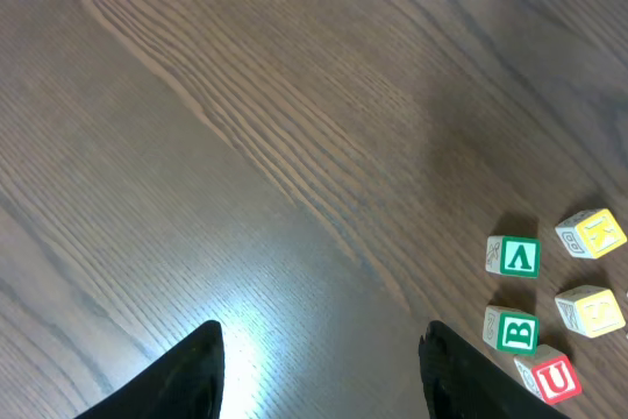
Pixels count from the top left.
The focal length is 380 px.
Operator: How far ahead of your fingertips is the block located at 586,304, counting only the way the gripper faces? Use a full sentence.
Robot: The approach depth from the fingertips to the block located at 586,304 is about 158 mm.
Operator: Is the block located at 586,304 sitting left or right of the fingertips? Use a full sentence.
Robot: To grasp the block located at 586,304, the jaws have to slide right.
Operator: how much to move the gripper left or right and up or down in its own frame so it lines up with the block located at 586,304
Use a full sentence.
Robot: To center the block located at 586,304 on the tool axis, the gripper moves 208 mm to the right and 121 mm down.
